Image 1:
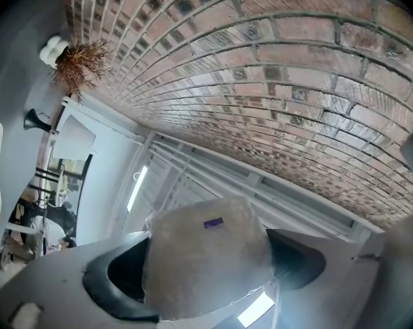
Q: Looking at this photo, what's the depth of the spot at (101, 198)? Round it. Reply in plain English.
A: Close to 2.8 m.
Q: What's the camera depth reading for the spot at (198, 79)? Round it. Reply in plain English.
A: It's roughly 0.4 m from the lens.
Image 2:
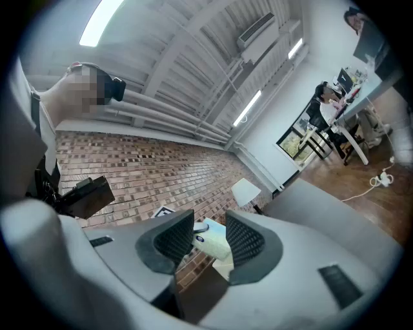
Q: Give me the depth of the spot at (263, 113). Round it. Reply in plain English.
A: Roughly 3.0 m.
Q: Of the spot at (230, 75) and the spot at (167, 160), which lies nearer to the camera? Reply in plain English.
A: The spot at (167, 160), by the look of it.
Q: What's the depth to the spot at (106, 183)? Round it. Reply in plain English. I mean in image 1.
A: About 2.8 m from the camera.
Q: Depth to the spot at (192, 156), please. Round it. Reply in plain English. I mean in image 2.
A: Somewhere near 1.7 m.
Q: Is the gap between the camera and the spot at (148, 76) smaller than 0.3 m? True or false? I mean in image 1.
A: False
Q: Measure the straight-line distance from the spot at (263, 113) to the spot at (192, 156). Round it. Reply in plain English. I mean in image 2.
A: They're about 3.1 m apart.
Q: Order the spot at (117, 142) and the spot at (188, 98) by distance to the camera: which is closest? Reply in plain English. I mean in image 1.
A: The spot at (188, 98) is nearer.
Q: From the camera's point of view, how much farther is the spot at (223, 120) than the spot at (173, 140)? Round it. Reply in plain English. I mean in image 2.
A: My estimate is 1.2 m.
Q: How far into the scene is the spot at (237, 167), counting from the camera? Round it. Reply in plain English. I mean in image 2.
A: Maybe 2.8 m.
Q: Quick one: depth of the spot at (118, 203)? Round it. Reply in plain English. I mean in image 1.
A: Depth: 2.9 m.
